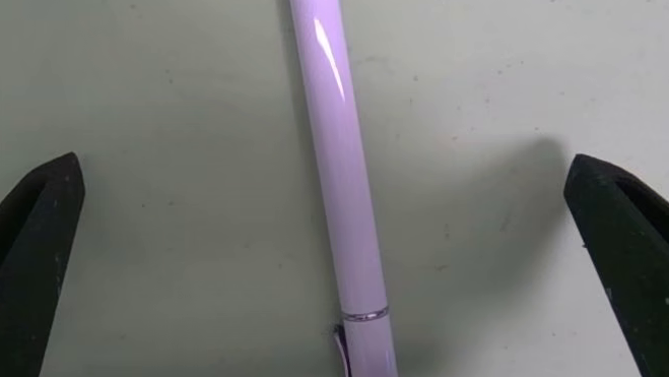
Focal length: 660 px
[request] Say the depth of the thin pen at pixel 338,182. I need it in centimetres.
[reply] 12.7 cm.
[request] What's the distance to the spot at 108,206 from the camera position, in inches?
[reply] 5.0 in.
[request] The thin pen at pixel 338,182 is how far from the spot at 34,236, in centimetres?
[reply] 5.7 cm.
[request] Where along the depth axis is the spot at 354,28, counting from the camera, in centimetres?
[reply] 13.0 cm.
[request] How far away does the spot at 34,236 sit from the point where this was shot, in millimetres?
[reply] 93 mm.
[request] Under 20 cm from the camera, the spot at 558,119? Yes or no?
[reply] Yes.
